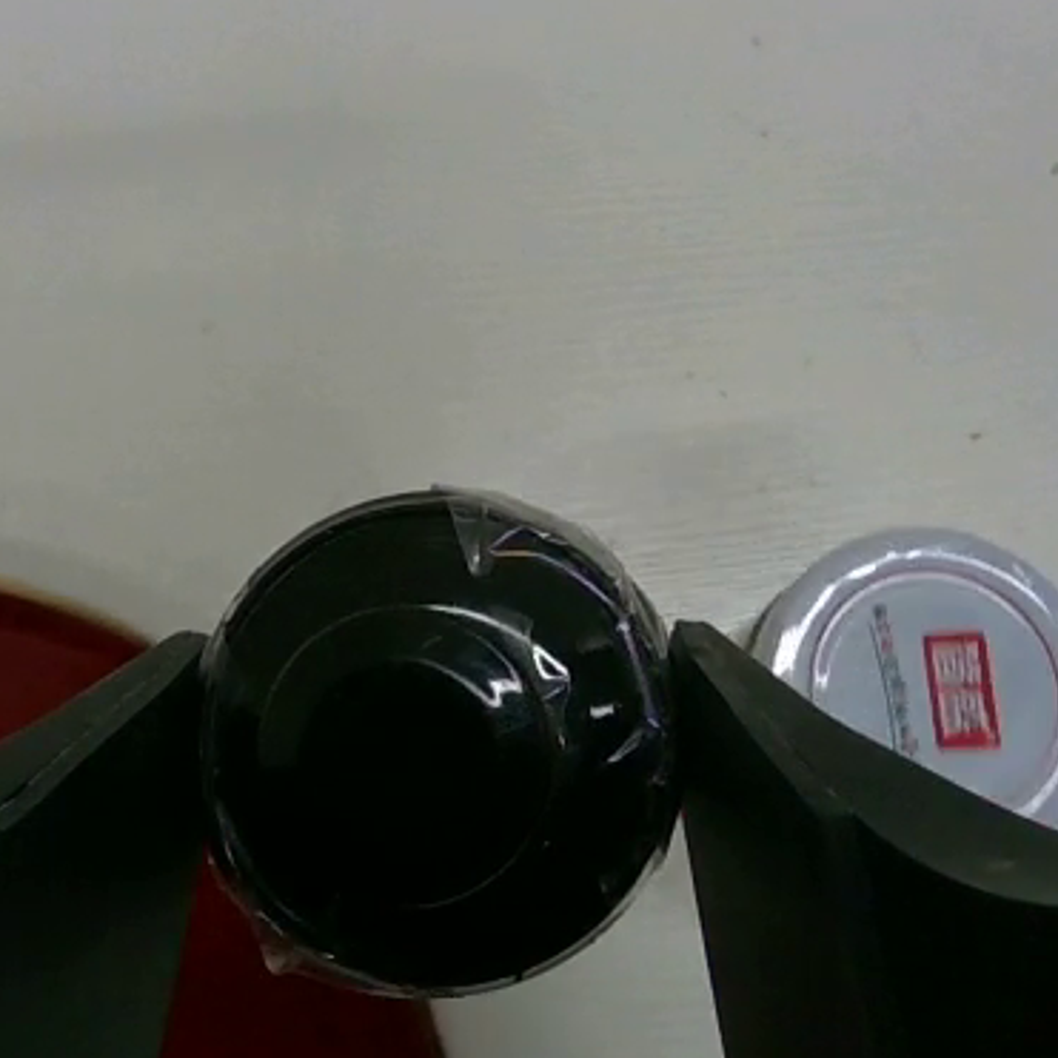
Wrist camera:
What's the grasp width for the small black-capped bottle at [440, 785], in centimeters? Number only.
4.9
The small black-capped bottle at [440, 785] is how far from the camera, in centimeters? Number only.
11.0
